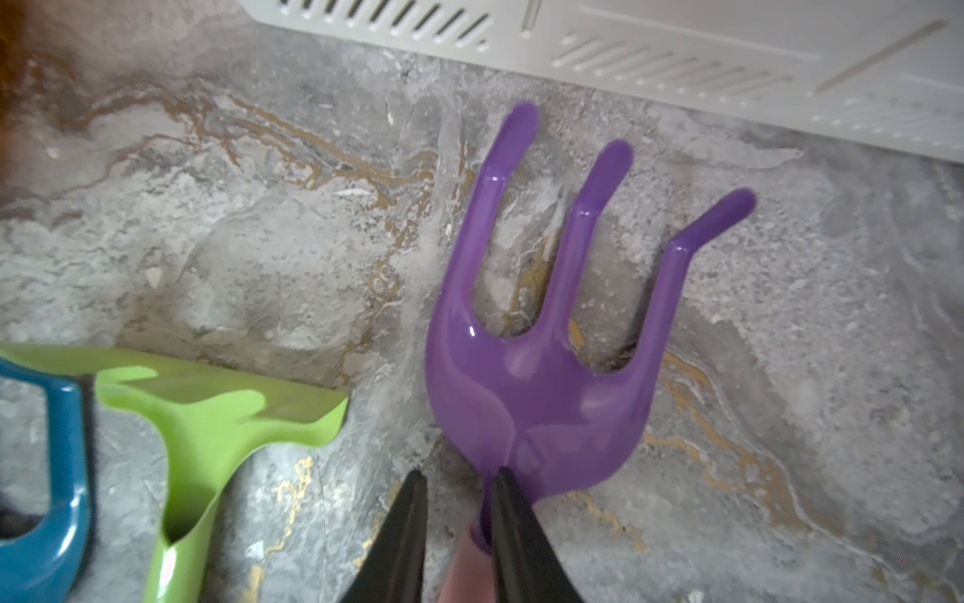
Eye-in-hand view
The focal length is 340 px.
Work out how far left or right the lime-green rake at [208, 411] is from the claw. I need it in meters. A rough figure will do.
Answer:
Left: 0.07 meters
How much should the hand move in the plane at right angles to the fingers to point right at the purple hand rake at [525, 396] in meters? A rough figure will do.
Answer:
Right: 0.02 meters, up: 0.02 meters
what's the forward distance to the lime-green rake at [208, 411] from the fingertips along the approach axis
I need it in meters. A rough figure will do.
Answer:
Around 0.01 meters
